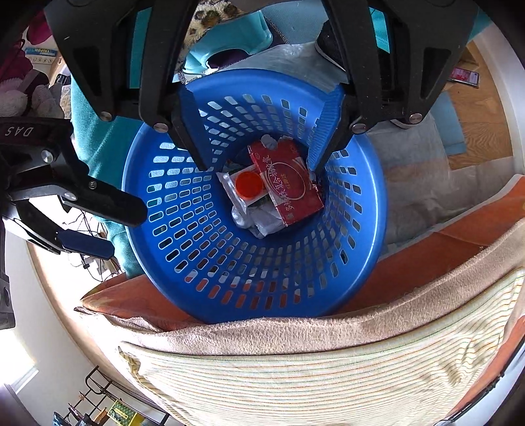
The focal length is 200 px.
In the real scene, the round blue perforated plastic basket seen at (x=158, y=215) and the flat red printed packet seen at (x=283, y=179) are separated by 19.7 centimetres, point to point.
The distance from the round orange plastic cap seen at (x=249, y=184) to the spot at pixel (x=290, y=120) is 13.6 centimetres.
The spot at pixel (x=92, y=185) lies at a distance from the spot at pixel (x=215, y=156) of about 25.5 centimetres.
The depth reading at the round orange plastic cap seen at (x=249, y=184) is 32.1 centimetres.
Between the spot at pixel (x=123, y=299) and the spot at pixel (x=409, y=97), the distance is 37.0 centimetres.
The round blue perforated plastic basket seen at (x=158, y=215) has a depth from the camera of 22.0 centimetres.
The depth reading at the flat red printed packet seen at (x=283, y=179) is 31.9 centimetres.
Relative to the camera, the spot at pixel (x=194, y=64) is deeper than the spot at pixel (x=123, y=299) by 7.9 centimetres.
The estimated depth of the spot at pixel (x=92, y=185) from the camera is 7.5 centimetres.
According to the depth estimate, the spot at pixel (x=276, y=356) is 11.4 centimetres from the camera.
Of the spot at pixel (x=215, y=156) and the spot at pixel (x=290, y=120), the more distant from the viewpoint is the spot at pixel (x=215, y=156).
